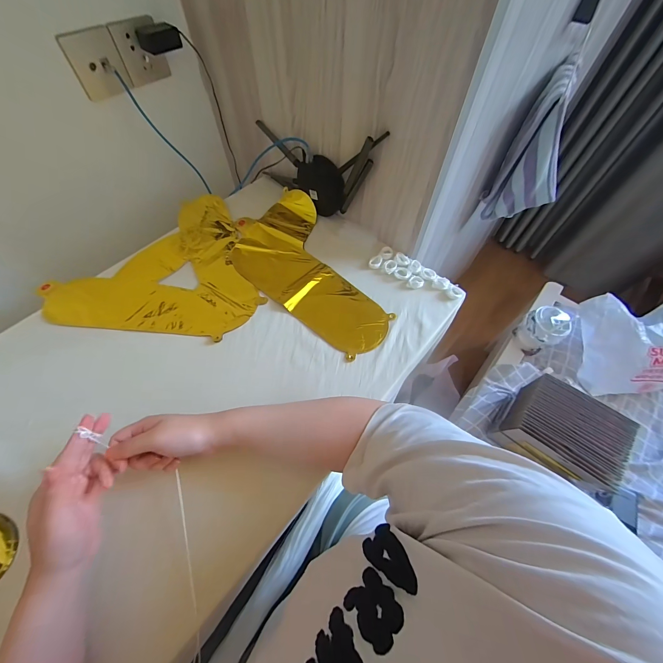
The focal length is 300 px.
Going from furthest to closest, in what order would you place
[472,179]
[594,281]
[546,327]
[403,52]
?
[594,281]
[546,327]
[472,179]
[403,52]

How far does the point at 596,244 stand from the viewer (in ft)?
4.472

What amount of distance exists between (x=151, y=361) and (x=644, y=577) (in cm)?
56.1

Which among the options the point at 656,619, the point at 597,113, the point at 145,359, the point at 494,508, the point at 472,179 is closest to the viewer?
the point at 656,619

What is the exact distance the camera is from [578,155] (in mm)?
1250

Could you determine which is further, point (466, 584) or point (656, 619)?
point (466, 584)

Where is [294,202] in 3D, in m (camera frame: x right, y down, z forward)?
(-0.084, -0.292, 0.666)

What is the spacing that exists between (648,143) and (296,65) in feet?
4.558

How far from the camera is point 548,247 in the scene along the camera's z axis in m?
1.530

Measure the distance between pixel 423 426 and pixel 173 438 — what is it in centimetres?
28.4

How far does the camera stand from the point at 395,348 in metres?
0.506

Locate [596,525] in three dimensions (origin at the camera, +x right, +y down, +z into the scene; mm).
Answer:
(146, 107, 163)

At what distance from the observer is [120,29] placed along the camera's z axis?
54.2cm

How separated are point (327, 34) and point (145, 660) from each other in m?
0.810

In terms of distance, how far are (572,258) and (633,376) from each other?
0.931 metres

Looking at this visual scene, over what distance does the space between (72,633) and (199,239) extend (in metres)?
0.588

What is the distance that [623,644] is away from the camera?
0.113m

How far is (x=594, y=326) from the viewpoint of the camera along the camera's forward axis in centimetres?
78.7

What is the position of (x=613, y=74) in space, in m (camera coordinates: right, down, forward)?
(1.003, -0.914, 1.048)

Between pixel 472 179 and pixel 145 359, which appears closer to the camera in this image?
pixel 145 359

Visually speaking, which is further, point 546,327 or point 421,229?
point 546,327

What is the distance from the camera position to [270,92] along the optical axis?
57.5cm

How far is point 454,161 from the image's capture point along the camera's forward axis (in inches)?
18.81
